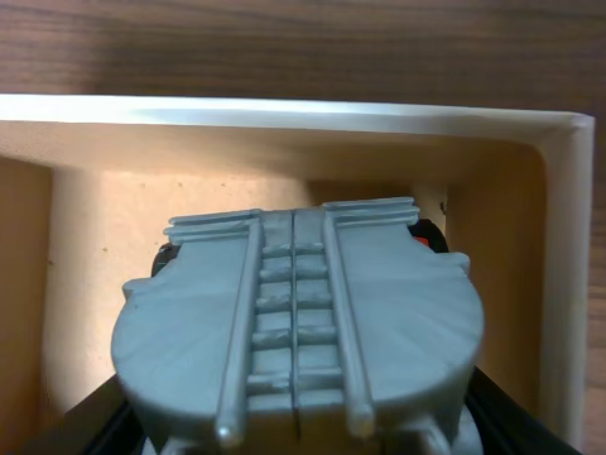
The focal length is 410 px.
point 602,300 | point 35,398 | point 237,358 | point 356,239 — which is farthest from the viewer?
point 35,398

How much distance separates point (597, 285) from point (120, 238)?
0.674 feet

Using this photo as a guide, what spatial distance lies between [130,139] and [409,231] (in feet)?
0.255

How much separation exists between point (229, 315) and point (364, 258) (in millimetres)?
28

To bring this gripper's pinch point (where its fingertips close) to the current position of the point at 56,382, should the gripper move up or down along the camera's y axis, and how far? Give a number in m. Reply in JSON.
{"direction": "down", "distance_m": 0.038}

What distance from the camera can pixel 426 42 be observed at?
17.4cm

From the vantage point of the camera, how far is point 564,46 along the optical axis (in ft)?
0.549

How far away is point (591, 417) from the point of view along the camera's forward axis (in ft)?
0.538

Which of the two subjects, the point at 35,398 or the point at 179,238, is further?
the point at 35,398

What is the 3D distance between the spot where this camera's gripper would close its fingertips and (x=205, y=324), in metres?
0.035

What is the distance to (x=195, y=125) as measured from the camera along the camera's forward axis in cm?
9.0

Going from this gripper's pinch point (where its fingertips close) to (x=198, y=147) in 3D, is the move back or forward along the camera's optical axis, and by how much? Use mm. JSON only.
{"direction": "forward", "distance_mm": 24}

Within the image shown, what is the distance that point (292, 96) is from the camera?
7.12 inches

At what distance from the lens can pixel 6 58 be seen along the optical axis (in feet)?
0.651

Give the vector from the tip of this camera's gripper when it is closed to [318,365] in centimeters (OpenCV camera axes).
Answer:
(0.3, -1.3, -3.2)

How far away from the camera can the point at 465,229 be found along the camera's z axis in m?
0.152

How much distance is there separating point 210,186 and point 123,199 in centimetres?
4.2

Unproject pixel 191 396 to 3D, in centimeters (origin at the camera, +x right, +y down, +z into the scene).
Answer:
(-1.6, 2.4, 5.9)

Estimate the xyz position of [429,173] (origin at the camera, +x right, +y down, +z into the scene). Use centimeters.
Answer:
(4.6, -1.9, 14.7)

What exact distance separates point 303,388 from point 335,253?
1.10 inches

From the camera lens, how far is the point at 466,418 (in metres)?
0.065

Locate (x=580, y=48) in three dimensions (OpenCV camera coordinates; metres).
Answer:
(0.114, -0.074, 0.167)

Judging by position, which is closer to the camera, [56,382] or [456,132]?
[456,132]

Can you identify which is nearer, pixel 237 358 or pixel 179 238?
pixel 237 358

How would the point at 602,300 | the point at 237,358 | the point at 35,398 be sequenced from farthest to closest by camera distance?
the point at 35,398 > the point at 602,300 > the point at 237,358

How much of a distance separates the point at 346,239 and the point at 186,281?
0.110ft

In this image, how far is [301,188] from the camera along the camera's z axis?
17.8 centimetres
